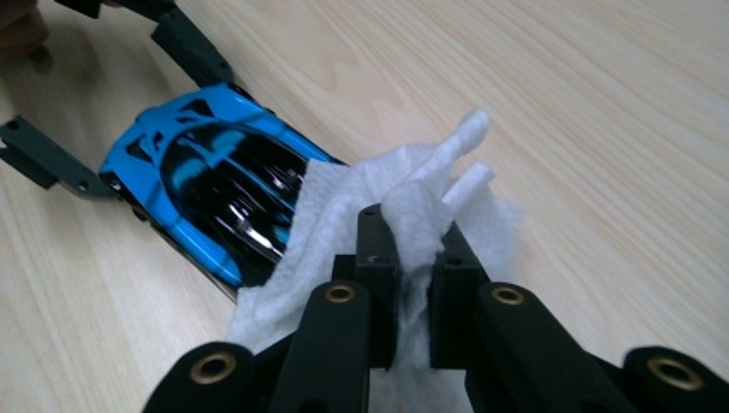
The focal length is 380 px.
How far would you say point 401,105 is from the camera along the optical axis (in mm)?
191

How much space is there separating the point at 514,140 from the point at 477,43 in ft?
0.23

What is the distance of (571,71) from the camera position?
0.20 metres

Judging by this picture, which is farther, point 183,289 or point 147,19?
point 147,19

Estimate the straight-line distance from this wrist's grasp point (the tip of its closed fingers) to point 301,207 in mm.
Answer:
30

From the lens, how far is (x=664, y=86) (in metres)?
0.20

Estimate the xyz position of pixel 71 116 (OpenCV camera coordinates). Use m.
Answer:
(-0.146, -0.045, 0.185)

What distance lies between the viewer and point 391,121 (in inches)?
7.31

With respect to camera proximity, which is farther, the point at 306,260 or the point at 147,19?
the point at 147,19

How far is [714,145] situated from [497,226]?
135 millimetres

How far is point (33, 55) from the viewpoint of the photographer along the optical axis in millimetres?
206

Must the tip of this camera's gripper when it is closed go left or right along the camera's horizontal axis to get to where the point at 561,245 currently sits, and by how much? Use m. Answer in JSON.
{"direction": "right", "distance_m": 0.073}

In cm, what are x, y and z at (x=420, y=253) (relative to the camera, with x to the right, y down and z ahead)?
(1.2, 1.0, 8.2)

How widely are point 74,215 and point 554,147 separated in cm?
21.9

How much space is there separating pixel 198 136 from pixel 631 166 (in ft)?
0.64

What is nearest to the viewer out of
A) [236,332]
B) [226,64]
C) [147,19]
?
[236,332]

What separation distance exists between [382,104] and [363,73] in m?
0.02

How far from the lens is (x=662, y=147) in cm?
18.0

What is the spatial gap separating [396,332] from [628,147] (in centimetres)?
16.8

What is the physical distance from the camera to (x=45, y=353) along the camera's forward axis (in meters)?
0.13

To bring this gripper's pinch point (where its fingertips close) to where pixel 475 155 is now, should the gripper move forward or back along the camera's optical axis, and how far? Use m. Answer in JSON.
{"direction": "forward", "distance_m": 0.064}

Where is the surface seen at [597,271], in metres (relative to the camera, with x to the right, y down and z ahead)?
(0.094, 0.026, 0.149)

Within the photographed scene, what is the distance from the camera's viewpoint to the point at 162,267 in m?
0.15

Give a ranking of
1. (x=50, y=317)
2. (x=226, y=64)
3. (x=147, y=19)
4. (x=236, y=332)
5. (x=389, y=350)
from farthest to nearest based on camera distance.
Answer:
(x=147, y=19) → (x=226, y=64) → (x=50, y=317) → (x=236, y=332) → (x=389, y=350)

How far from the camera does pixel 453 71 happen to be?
0.668ft

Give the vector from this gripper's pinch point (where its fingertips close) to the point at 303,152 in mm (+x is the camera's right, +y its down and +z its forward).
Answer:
(-33, -28, 35)

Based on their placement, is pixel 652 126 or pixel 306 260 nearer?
pixel 306 260
